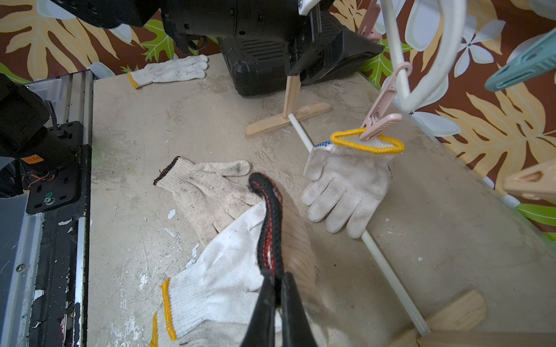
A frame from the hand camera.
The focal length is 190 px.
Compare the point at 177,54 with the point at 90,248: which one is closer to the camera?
Should be the point at 90,248.
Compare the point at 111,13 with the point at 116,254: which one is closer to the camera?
Should be the point at 111,13.
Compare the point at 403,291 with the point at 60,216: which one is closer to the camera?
Should be the point at 403,291.
